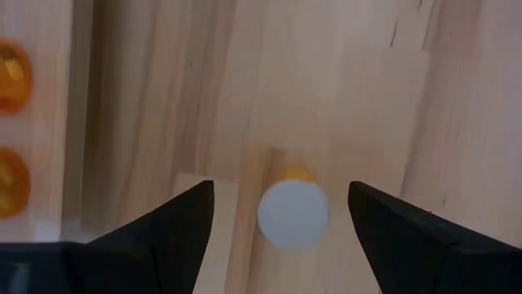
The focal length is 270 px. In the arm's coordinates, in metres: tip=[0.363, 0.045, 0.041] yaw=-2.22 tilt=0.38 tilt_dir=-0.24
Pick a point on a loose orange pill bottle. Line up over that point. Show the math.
Loose orange pill bottle: at (294, 214)
Where the gripper would land: (287, 195)
Gap right in the picture ~ 0.003 m
Gap up in the picture ~ -0.006 m
Picture right, in the arm's axes = (cos(yaw), sin(yaw)) = (cos(-2.22), sin(-2.22)) = (-0.605, -0.797)
Picture up, in the arm's axes = (-sin(yaw), cos(yaw)) = (0.797, -0.605)
Move = gap right * picture right + gap up * picture up = 0.003 * (-0.605, -0.797) + (-0.006) * (0.797, -0.605) = (-0.007, 0.001) m
New position = tip + move = (0.363, 0.045) + (-0.007, 0.001) = (0.356, 0.046) m
Distance to move = sqrt((-0.007)**2 + 0.001**2) = 0.007 m
Lined up to begin with (within 0.02 m)? 0.007 < 0.02, so yes
